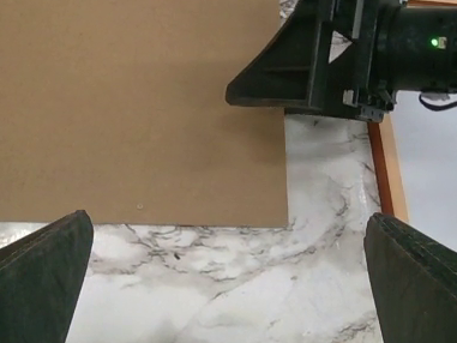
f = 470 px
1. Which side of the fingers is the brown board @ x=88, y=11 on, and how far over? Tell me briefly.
13.1 cm to the left, approximately.
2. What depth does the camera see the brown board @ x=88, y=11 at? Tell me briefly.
Estimated at 39.6 cm.
